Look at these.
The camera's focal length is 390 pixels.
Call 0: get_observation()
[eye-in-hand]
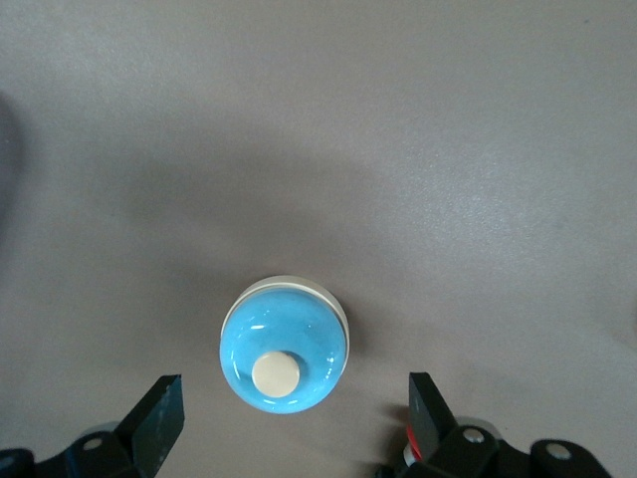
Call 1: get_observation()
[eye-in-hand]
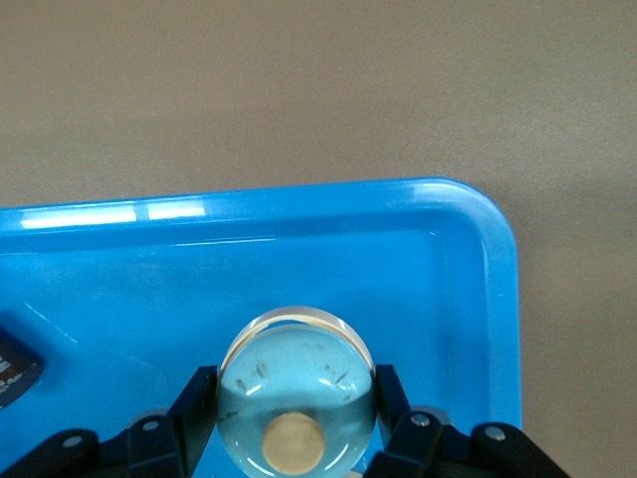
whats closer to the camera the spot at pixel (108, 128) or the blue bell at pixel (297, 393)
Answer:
The blue bell at pixel (297, 393)
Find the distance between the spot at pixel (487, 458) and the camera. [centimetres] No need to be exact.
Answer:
~10cm
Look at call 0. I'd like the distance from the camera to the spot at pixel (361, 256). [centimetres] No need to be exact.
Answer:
~19cm
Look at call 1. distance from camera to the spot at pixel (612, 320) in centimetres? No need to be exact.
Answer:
~19cm
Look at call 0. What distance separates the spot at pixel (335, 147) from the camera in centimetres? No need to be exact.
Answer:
~18cm
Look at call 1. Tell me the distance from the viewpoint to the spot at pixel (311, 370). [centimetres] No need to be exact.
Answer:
~12cm
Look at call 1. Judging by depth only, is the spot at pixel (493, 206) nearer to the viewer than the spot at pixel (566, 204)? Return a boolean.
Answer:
True
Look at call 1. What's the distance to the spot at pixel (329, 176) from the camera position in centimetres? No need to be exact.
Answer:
~20cm
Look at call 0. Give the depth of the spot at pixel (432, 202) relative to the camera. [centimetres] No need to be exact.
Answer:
~19cm
